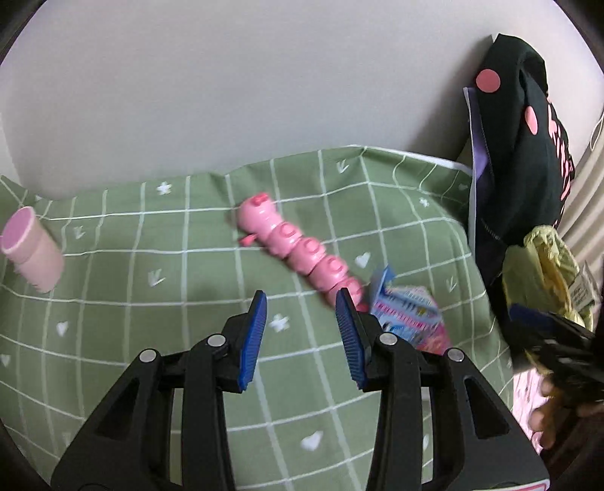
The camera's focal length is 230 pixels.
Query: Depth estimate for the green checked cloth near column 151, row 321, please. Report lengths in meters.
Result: 0.144
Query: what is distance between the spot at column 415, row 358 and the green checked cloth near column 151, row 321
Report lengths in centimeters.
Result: 17.3
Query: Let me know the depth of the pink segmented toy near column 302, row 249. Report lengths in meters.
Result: 0.197
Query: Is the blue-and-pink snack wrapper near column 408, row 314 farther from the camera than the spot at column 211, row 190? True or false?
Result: False.
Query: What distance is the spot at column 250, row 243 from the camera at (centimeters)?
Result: 21.0
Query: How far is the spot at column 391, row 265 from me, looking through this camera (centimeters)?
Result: 22.1
